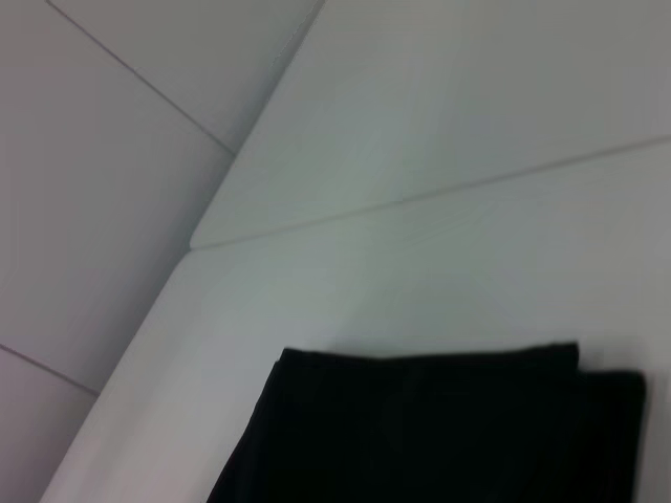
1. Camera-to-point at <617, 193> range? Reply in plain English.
The camera is 36.7cm from the point at <617, 193>.
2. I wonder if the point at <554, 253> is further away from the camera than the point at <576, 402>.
Yes.
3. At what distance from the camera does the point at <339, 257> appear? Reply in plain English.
About 54.7cm.
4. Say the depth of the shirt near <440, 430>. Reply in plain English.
Looks like 35.7cm.
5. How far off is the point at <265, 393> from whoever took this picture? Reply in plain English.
49.5cm or so.
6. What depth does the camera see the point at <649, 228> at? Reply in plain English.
I'd estimate 33.7cm.
